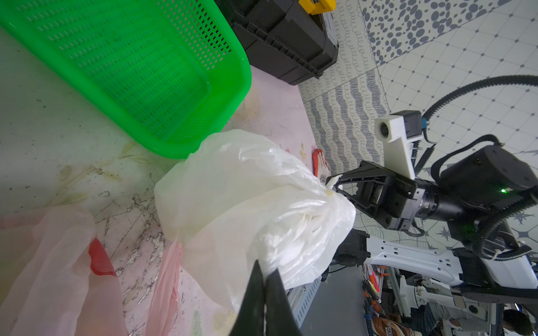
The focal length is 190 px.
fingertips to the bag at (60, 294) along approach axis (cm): 0.8
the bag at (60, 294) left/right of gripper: left
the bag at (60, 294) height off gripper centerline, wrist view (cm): 3.3 down
